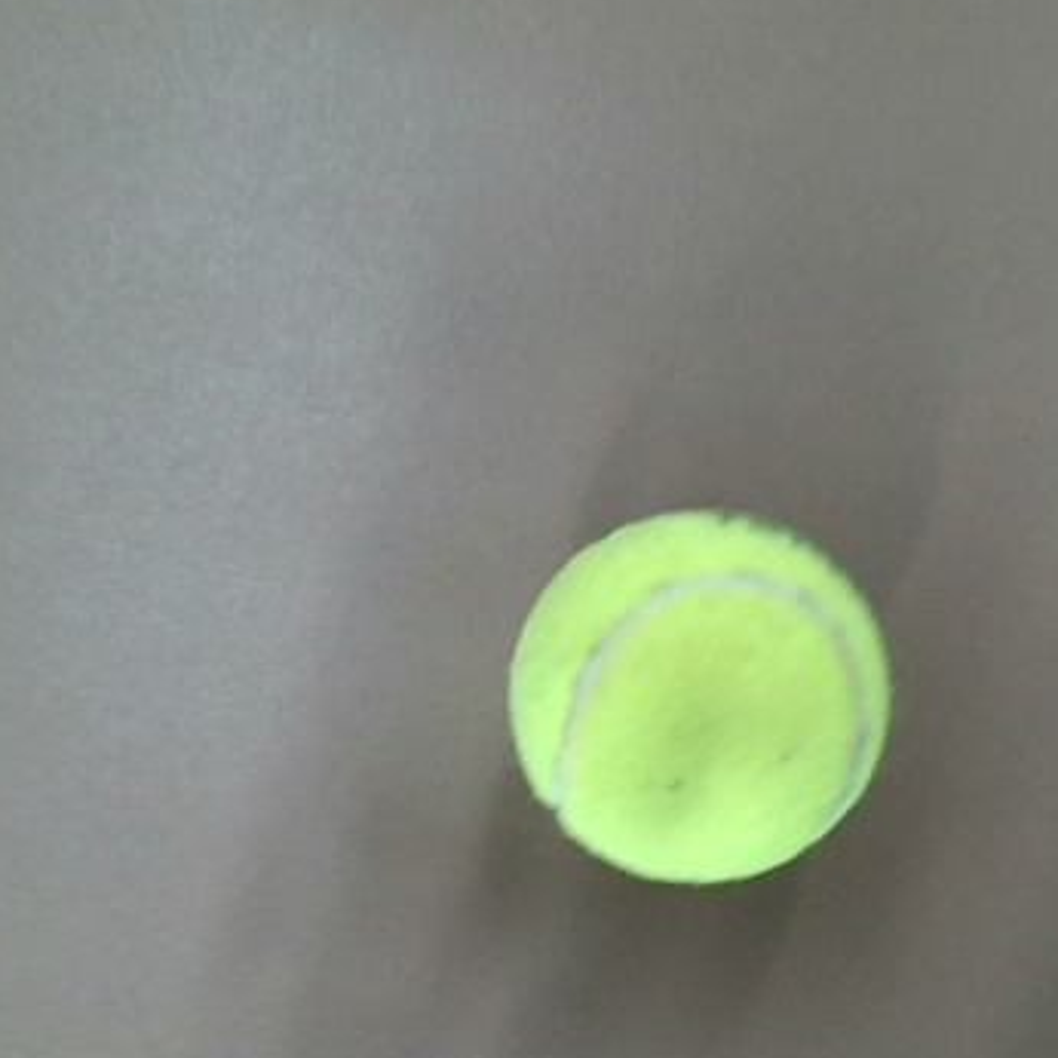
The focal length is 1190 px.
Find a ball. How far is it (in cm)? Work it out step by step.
Pixel: (697, 663)
Opposite edges: (510, 697), (890, 697)
Apparent size = 890 - 510 = 380 px
Real size ≈ 6.1 cm
Distance from the camera = focal length · real size / apparent size = 1190 · 6.1 / 380 = 19.1 cm
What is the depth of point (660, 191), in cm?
21.9
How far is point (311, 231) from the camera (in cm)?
21.4
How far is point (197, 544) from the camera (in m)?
0.22
